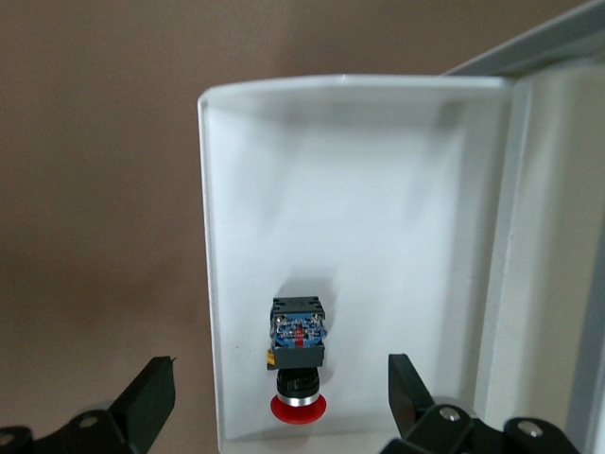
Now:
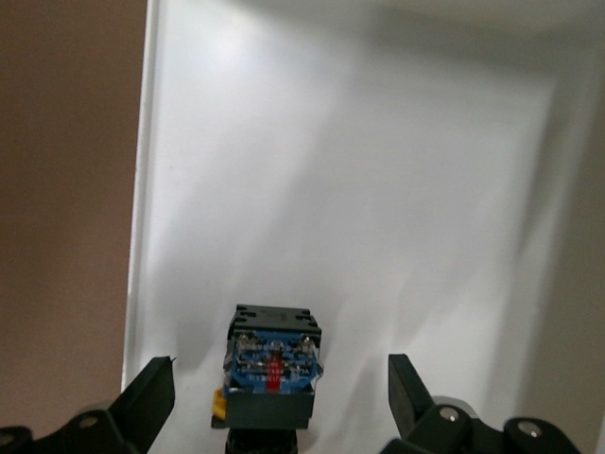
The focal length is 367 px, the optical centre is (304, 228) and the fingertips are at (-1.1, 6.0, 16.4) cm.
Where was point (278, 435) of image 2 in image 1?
[306, 370]
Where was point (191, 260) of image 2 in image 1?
[242, 274]
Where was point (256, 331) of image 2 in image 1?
[285, 314]
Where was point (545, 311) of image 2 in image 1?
[477, 279]
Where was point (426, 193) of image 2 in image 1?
[384, 215]
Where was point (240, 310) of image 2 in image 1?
[275, 302]
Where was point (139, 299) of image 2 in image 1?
[215, 300]
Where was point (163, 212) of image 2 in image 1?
[221, 249]
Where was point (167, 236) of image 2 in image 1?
[226, 262]
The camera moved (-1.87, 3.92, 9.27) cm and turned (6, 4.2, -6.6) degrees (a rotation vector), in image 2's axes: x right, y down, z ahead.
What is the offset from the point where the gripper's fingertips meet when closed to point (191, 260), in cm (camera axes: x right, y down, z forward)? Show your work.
Same point in image 1: (242, 274)
Lens distortion: small
Without the rotation = (242, 274) rotated by (-6, -4.2, 6.6) degrees = (205, 305)
Parallax in y = 305 − 260 = 45 px
Pixels from centre = 305 − 228 = 77 px
Depth = (focal length × move down − pixels from centre × move ahead) / parallax = (367 × 3.92 − 77 × 9.27) / 45 = (1438.64 − 713.79) / 45 = 724.85 / 45 = 16.1 cm
Right of the camera = (x − centre x) × depth / focal length = (191 − 304) × 16.1 / 367 = -5.0 cm
Down from the camera = (y − centre y) × depth / focal length = (260 − 228) × 16.1 / 367 = 1.4 cm
Offset = (right, down, depth) − fingertips = (-5.0, 1.4, 16.1) − (-1.1, 6.0, 16.4) = (-3.9, -4.6, -0.3) cm
Between the fingers? no
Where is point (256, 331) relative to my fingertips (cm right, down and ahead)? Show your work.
Same point in image 1: (285, 314)
Lens distortion: small
Without the rotation = (285, 314) rotated by (-6, -4.2, 6.6) degrees = (244, 352)
Parallax in y = 352 − 331 = 21 px
Pixels from centre = 352 − 228 = 124 px
Depth = (focal length × move down − pixels from centre × move ahead) / parallax = (367 × 3.92 − 124 × 9.27) / 21 = (1438.64 − 1149.48) / 21 = 289.16 / 21 = 13.8 cm
Right of the camera = (x − centre x) × depth / focal length = (256 − 304) × 13.8 / 367 = -1.8 cm
Down from the camera = (y − centre y) × depth / focal length = (331 − 228) × 13.8 / 367 = 3.9 cm
Offset = (right, down, depth) − fingertips = (-1.8, 3.9, 13.8) − (-1.1, 6.0, 16.4) = (-0.7, -2.1, -2.6) cm
Between the fingers? no
